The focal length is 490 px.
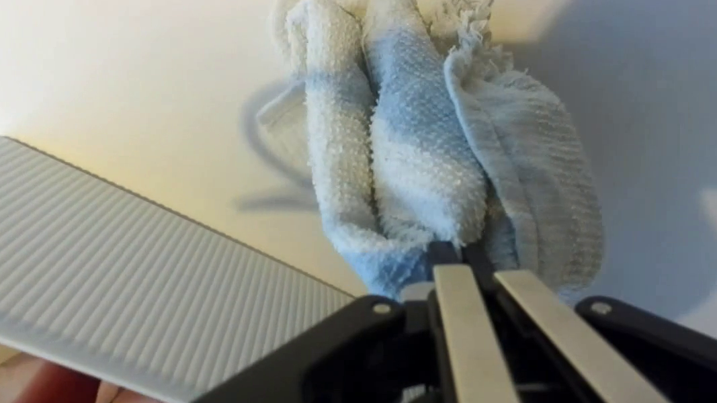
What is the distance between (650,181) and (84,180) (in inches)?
15.59

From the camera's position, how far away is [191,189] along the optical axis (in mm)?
364

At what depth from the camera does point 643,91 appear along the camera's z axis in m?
0.313

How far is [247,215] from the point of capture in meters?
0.373

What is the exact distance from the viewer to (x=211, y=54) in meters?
0.312

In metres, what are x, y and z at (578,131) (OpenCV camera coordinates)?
(0.148, -0.047, 0.329)

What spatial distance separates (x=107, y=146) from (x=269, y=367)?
0.312m

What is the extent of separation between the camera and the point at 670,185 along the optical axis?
1.126 feet

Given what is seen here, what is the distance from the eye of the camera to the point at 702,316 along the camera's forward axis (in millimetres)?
401

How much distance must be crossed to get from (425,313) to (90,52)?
29.8 cm

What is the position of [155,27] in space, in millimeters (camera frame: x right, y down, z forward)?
(-124, -106, 306)

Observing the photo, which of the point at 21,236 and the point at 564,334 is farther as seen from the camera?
the point at 21,236

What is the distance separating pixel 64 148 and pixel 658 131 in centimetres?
40.5

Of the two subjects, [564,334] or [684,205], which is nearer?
[564,334]

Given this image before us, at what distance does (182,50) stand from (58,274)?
150mm

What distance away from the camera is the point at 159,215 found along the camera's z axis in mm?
360

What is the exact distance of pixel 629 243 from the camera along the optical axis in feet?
1.212

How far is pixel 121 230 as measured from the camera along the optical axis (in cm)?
32.7

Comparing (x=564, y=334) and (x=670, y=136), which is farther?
(x=670, y=136)

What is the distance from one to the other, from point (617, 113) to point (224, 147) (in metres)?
0.265

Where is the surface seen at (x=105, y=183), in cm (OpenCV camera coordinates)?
(-18.2, -1.3, 36.0)
